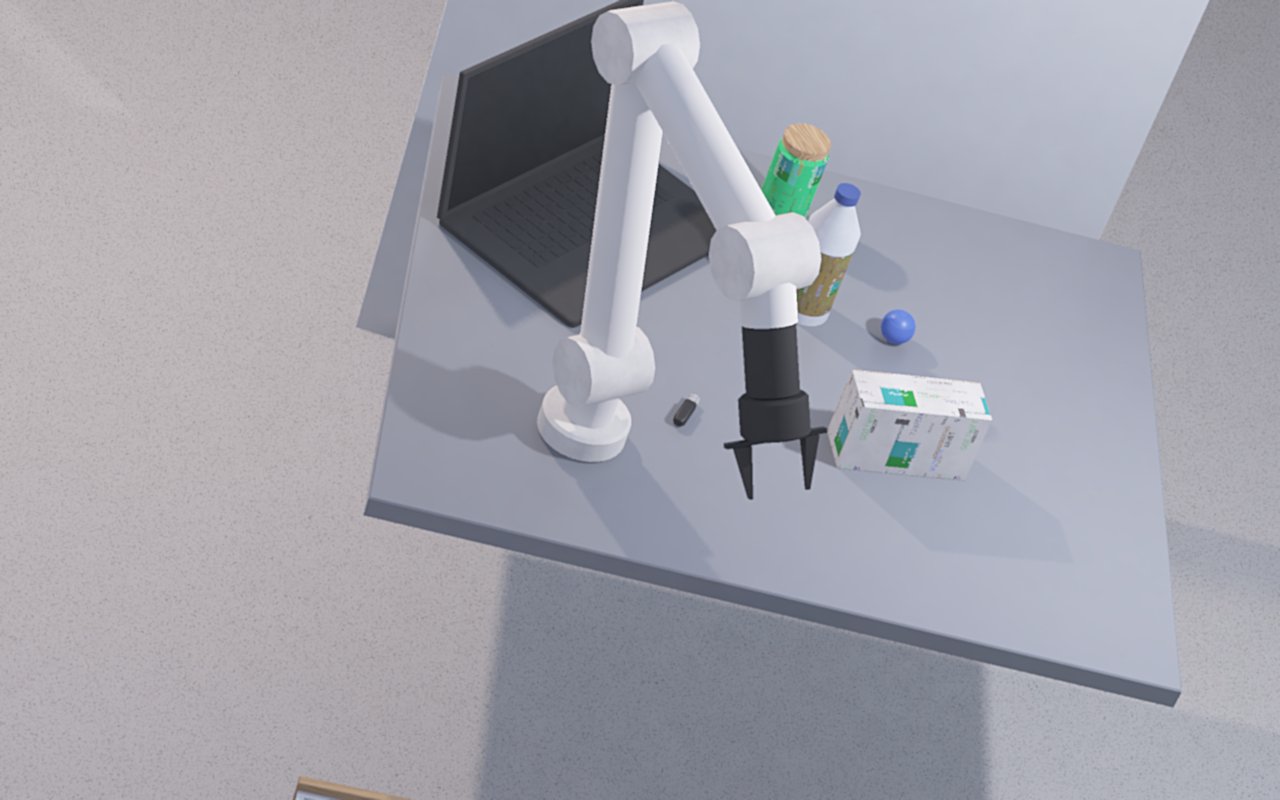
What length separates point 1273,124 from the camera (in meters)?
5.980

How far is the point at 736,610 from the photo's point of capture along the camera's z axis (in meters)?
4.667

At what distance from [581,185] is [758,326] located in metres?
0.756

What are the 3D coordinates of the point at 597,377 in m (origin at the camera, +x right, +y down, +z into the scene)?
(-0.048, -0.025, 3.758)

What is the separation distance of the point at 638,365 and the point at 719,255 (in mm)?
315

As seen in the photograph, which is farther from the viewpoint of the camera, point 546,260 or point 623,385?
point 546,260

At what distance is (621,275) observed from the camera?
12.211 ft

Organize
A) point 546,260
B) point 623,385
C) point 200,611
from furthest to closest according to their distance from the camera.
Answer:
point 200,611
point 546,260
point 623,385

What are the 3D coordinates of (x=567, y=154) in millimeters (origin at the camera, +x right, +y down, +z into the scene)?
(-92, -310, 4241)

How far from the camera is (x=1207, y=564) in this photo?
16.456ft

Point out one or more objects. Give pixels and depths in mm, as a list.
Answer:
- plug (686,410): 3934 mm
- bottle (834,254): 4064 mm

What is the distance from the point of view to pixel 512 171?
4156mm

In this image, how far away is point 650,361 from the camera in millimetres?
3798

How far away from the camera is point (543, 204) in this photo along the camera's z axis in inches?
163.64

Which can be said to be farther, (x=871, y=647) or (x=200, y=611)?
(x=871, y=647)

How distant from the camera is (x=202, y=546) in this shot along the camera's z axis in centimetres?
448.3

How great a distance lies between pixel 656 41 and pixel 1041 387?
2.769 feet

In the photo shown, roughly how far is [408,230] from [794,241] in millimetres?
1382
